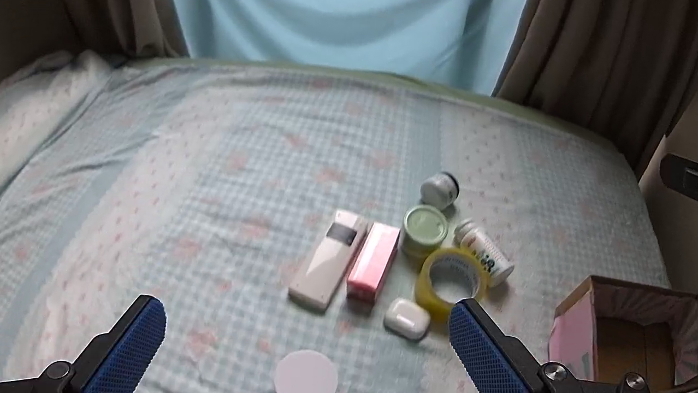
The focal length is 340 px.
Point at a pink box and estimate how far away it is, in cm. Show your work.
Pixel: (373, 260)
Endpoints: (357, 300), (388, 225)
Size in the image = sqrt((388 - 357)^2 + (300 - 225)^2) = 81 px
Physical size: about 11.3 cm
Depth = focal length * physical size / size in the image = 340 * 11.3 / 81 = 47.4 cm
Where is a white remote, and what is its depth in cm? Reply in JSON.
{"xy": [328, 260], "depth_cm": 46.0}
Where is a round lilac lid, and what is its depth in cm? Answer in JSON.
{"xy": [306, 382], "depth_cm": 32.5}
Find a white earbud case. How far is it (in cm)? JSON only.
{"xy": [407, 318], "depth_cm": 40.1}
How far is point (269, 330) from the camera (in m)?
0.41
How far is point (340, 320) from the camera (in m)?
0.42
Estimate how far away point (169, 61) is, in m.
0.90
